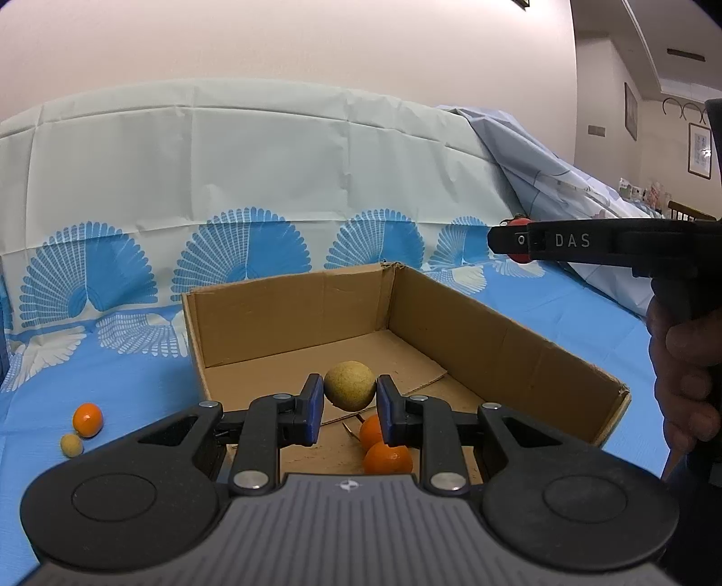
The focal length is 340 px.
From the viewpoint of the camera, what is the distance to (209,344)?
0.368 metres

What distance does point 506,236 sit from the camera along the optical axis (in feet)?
0.644

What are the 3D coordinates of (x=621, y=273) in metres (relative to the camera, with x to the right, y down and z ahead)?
(0.757, -0.079, 0.717)

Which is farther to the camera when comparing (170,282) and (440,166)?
(440,166)

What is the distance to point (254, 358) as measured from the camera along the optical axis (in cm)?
41.0

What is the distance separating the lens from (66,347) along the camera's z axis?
40.3 cm

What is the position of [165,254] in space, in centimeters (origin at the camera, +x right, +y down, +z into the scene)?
(-31.8, -8.0, 50.9)

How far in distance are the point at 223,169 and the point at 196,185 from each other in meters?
0.057

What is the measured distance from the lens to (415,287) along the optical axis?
0.439 meters

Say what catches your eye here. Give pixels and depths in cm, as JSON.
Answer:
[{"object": "box", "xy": [505, 342], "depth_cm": 32.8}, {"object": "cloth", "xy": [135, 396], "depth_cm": 34.4}]

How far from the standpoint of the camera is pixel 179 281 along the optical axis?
532mm

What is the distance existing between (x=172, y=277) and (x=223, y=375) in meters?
0.254

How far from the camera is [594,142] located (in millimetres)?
2140

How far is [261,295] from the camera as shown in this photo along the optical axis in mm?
380

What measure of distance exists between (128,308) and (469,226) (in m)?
0.863

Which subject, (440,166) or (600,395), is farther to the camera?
(440,166)

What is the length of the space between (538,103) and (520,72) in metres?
0.212

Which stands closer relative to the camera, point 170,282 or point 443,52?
point 170,282
